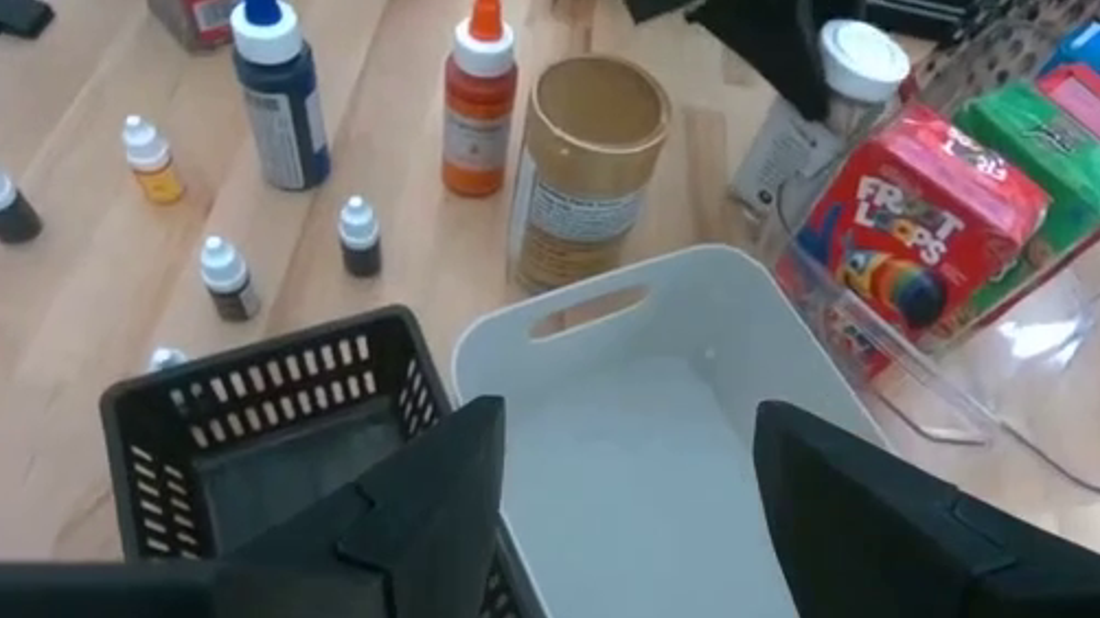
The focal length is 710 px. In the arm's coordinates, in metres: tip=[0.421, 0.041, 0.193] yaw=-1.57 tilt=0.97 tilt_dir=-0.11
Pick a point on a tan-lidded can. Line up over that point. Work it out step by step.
Tan-lidded can: pixel (588, 158)
Spot straight below the gripper: (534, 616)
Error right in the image ≈ 0.008 m
Error up in the image ≈ 0.158 m
Image right, in the arm's axes = (cos(yaw), sin(yaw)) = (cos(-1.57), sin(-1.57)) = (0.001, -1.000)
Image up, in the arm's axes = (-sin(yaw), cos(yaw)) = (1.000, 0.001)
Move = error right · image right + error up · image up = 0.008 · (0.001, -1.000) + 0.158 · (1.000, 0.001) = (0.158, -0.008) m
Goal = tip + move = (0.421, 0.041) + (0.158, -0.008) = (0.579, 0.033) m
Length of the move = √(0.158² + (-0.008)²) = 0.158 m
Lined up before moving (within 0.02 m)? 0.158 ≥ 0.02, so no
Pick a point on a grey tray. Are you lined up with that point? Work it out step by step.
Grey tray: pixel (649, 428)
Spot straight below the gripper: (534, 616)
Error right in the image ≈ 0.056 m
Error up in the image ≈ 0.094 m
Image right, in the arm's axes = (cos(yaw), sin(yaw)) = (cos(-1.57), sin(-1.57)) = (0.001, -1.000)
Image up, in the arm's axes = (-sin(yaw), cos(yaw)) = (1.000, 0.001)
Move = error right · image right + error up · image up = 0.056 · (0.001, -1.000) + 0.094 · (1.000, 0.001) = (0.094, -0.056) m
Goal = tip + move = (0.421, 0.041) + (0.094, -0.056) = (0.515, -0.015) m
Length of the move = √(0.094² + (-0.056)²) = 0.109 m
Lined up (within 0.02 m)? 0.109 ≥ 0.02, so no
